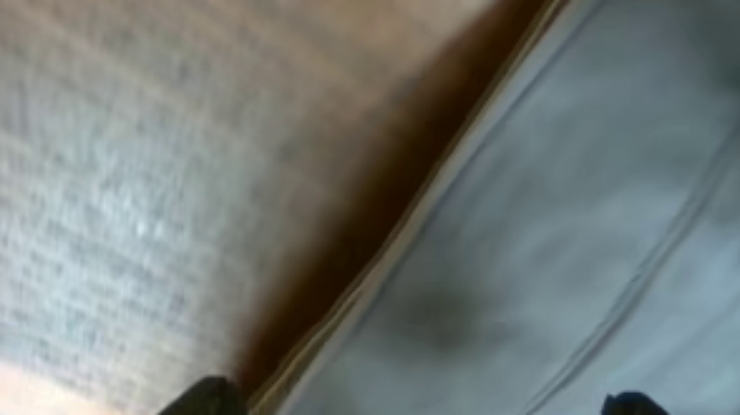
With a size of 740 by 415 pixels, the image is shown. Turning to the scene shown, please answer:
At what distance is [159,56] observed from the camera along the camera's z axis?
13.6cm

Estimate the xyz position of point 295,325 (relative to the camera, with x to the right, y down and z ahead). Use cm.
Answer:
(-1.4, 2.3, 16.3)

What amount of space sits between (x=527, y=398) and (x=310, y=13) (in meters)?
0.088

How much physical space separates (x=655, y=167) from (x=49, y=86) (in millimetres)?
105

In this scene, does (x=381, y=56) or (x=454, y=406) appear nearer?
(x=381, y=56)

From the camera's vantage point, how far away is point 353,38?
0.135 metres

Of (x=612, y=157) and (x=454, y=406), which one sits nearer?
(x=612, y=157)

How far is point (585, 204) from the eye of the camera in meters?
0.147

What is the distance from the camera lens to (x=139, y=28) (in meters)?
0.133

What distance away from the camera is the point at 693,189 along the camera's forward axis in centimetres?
14.7

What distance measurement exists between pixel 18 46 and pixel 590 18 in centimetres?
9.3

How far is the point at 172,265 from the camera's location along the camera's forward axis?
0.509ft

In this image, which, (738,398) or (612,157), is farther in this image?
(738,398)

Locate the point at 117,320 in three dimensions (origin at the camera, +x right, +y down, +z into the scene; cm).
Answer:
(-4.7, 2.1, 16.1)

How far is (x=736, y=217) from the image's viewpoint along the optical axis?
0.150m

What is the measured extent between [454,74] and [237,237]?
0.164 feet

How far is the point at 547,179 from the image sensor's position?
0.145 metres

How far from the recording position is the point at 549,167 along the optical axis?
14.4 cm

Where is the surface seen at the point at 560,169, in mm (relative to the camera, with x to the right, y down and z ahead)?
(34, -7, 144)

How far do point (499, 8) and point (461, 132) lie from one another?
23mm

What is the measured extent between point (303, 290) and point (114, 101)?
4.9cm
